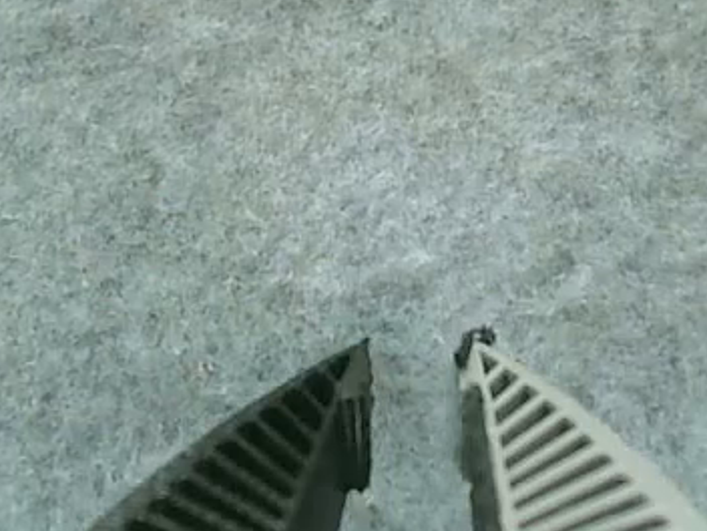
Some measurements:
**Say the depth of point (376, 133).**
Estimated at 18.0 cm.

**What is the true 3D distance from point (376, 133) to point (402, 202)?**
Just about 1.6 cm.

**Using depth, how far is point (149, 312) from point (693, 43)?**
It comes to 11.8 cm.

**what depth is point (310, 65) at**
Roughly 19.0 cm from the viewpoint.

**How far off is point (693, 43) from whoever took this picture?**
About 16.2 cm from the camera.

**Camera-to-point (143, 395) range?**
18.4 cm from the camera.

